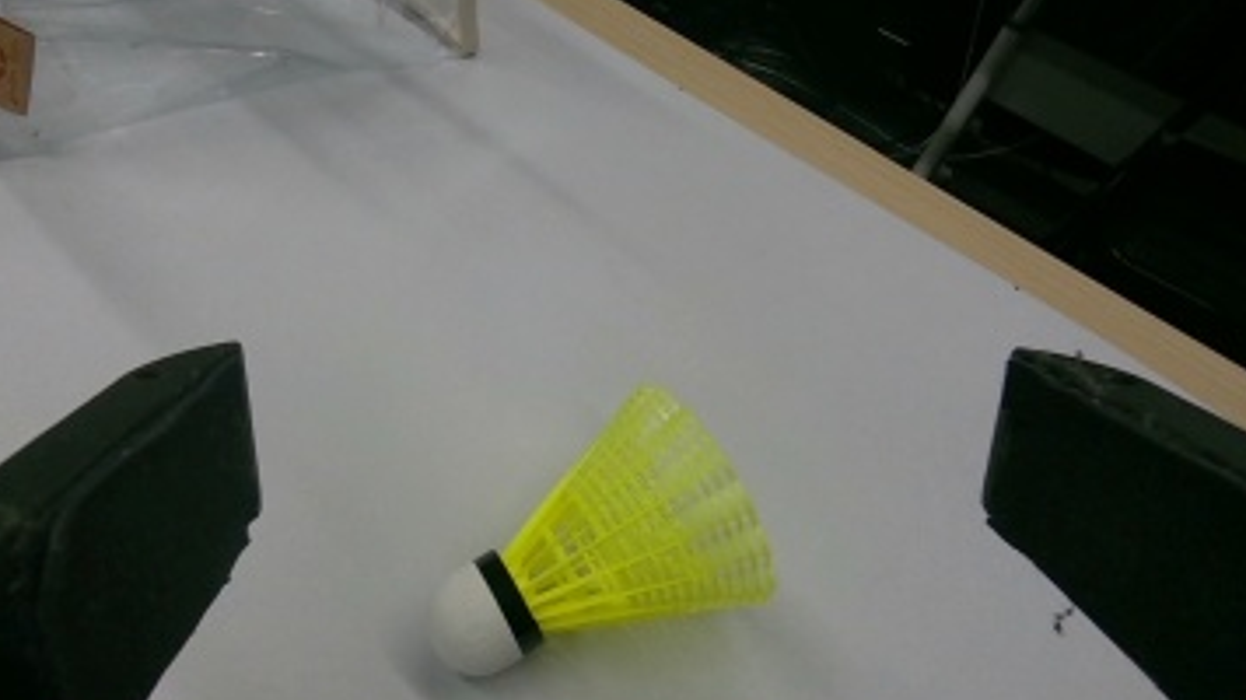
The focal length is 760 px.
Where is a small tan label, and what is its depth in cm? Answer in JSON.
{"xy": [1, 61], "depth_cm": 26.6}
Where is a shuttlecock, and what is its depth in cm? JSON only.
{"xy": [628, 537], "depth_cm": 17.9}
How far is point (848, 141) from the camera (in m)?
0.47
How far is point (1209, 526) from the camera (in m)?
0.07
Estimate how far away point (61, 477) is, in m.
0.06
